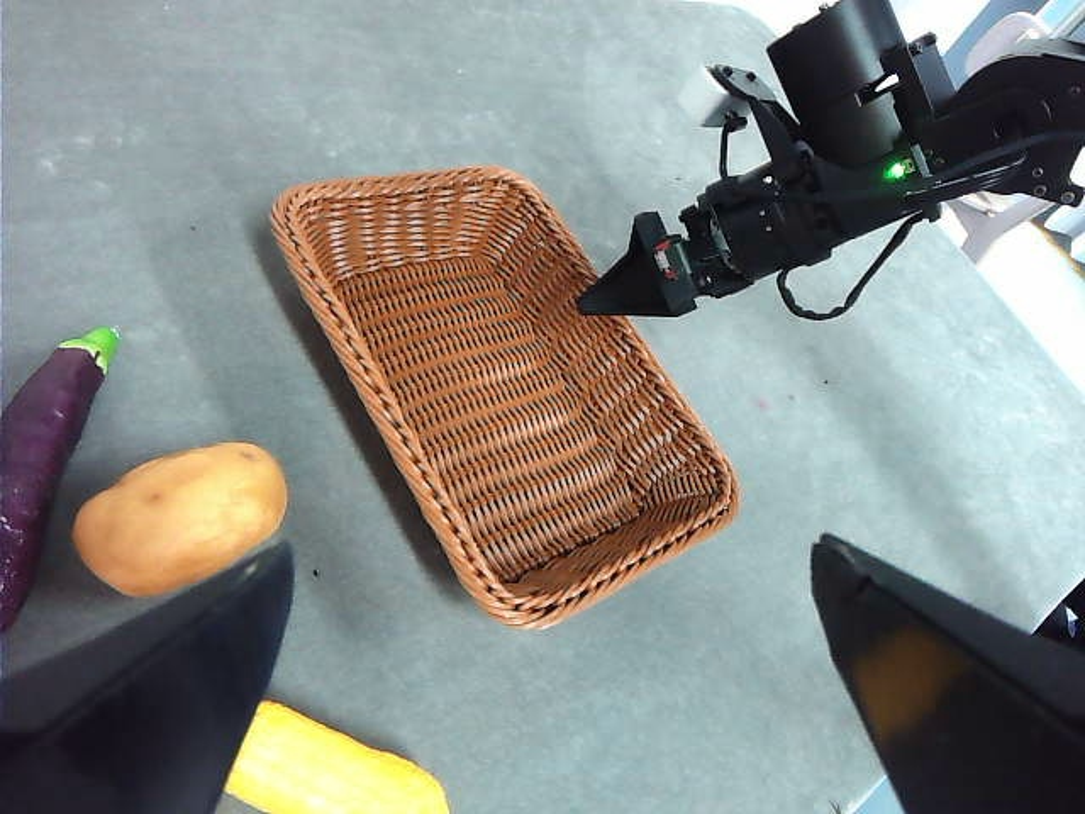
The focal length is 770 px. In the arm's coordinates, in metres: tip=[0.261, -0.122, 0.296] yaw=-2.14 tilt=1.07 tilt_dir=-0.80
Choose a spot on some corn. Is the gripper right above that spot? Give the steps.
Corn: pixel (295, 767)
Where the gripper would land: below the image
Offset right in the image ≈ -0.017 m
Offset up in the image ≈ 0.021 m
Image right, in the arm's axes = (cos(yaw), sin(yaw)) = (cos(-2.14), sin(-2.14)) = (-0.539, -0.842)
Image up, in the arm's axes = (-sin(yaw), cos(yaw)) = (0.842, -0.539)
Move = offset right × image right + offset up × image up = -0.017 × (-0.539, -0.842) + 0.021 × (0.842, -0.539) = (0.027, 0.003) m
Goal = tip + move = (0.261, -0.122) + (0.027, 0.003) = (0.288, -0.119) m
Distance to move = √(0.027² + 0.003²) = 0.027 m
Lined up (within 0.02 m)? 0.027 ≥ 0.02, so no
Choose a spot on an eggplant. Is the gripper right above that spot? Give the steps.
Eggplant: pixel (46, 414)
Where the gripper would land: below the image
Offset right in the image ≈ -0.158 m
Offset up in the image ≈ 0.161 m
Image right, in the arm's axes = (cos(yaw), sin(yaw)) = (cos(-2.14), sin(-2.14)) = (-0.539, -0.842)
Image up, in the arm's axes = (-sin(yaw), cos(yaw)) = (0.842, -0.539)
Move = offset right × image right + offset up × image up = -0.158 × (-0.539, -0.842) + 0.161 × (0.842, -0.539) = (0.221, 0.046) m
Goal = tip + move = (0.261, -0.122) + (0.221, 0.046) = (0.482, -0.076) m
Distance to move = √(0.221² + 0.046²) = 0.226 m
Lined up (within 0.02 m)? 0.226 ≥ 0.02, so no
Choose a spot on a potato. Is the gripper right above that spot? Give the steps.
Potato: pixel (190, 509)
Where the gripper would land: below the image
Offset right in the image ≈ -0.084 m
Offset up in the image ≈ 0.116 m
Image right, in the arm's axes = (cos(yaw), sin(yaw)) = (cos(-2.14), sin(-2.14)) = (-0.539, -0.842)
Image up, in the arm's axes = (-sin(yaw), cos(yaw)) = (0.842, -0.539)
Move = offset right × image right + offset up × image up = -0.084 × (-0.539, -0.842) + 0.116 × (0.842, -0.539) = (0.143, 0.008) m
Goal = tip + move = (0.261, -0.122) + (0.143, 0.008) = (0.404, -0.114) m
Distance to move = √(0.143² + 0.008²) = 0.143 m
Lined up (within 0.02 m)? 0.143 ≥ 0.02, so no
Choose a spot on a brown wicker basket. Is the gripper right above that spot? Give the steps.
Brown wicker basket: pixel (560, 467)
Where the gripper would land: below the image
Offset right in the image ≈ 0.112 m
Offset up in the image ≈ 0.215 m
Image right, in the arm's axes = (cos(yaw), sin(yaw)) = (cos(-2.14), sin(-2.14)) = (-0.539, -0.842)
Image up, in the arm's axes = (-sin(yaw), cos(yaw)) = (0.842, -0.539)
Move = offset right × image right + offset up × image up = 0.112 × (-0.539, -0.842) + 0.215 × (0.842, -0.539) = (0.121, -0.210) m
Goal = tip + move = (0.261, -0.122) + (0.121, -0.210) = (0.382, -0.332) m
Distance to move = √(0.121² + (-0.210)²) = 0.242 m
Lined up (within 0.02 m)? 0.242 ≥ 0.02, so no
